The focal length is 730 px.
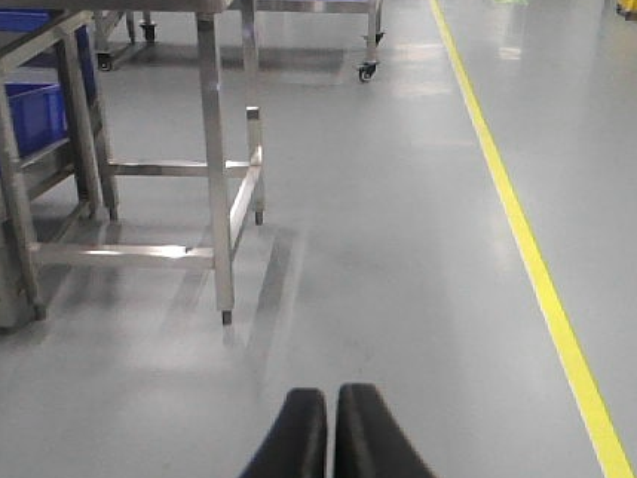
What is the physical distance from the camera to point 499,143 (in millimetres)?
2943

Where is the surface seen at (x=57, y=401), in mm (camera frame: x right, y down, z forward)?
(-543, 339, 1544)

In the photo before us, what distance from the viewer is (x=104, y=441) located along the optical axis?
4.709 feet

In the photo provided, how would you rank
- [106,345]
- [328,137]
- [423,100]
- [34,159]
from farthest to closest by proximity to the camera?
[423,100] → [328,137] → [34,159] → [106,345]

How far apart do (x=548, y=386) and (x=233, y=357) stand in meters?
0.697

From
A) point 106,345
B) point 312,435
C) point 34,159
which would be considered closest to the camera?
point 312,435

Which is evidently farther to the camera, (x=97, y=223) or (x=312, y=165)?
(x=312, y=165)

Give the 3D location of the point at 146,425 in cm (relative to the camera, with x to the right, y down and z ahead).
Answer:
(-34.3, 37.3, 147.5)

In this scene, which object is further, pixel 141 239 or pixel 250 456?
pixel 141 239

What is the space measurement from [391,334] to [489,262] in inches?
18.95

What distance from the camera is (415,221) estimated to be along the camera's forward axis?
230.0 centimetres

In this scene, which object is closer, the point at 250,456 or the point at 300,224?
the point at 250,456

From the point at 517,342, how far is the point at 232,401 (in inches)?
26.98

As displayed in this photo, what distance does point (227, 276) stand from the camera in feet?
5.691

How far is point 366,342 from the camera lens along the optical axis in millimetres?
1708

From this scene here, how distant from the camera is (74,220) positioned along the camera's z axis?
7.176ft

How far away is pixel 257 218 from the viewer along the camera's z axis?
90.15 inches

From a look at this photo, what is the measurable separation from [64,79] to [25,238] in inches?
22.50

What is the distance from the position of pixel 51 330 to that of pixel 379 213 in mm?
1066

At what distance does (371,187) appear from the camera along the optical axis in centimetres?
254.3

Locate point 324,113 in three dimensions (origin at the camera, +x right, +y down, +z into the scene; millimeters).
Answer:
(28, -560, 3289)

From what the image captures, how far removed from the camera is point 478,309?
1851 millimetres

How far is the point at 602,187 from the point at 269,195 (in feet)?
3.794
